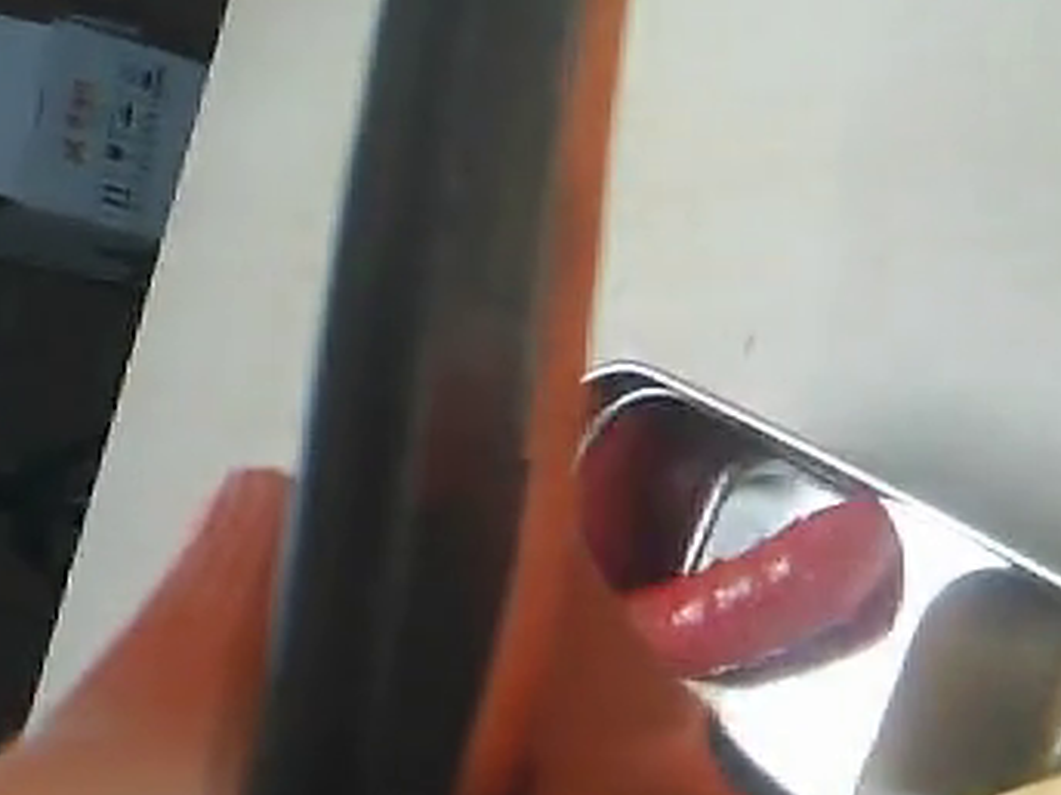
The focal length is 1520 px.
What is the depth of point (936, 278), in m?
0.427
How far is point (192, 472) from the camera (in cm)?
79.5
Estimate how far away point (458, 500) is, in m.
0.067
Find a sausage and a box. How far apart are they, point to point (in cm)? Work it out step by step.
Sausage: pixel (809, 577), depth ≈ 40.2 cm
Box: pixel (63, 115), depth ≈ 163.6 cm
Difference across the image ≈ 49.3 cm
Depth difference = 163.6 − 40.2 = 123.4 cm
Straight-line distance = √(difference across the image² + depth difference²) = √(49.3² + 123.4²) = 132.9 cm
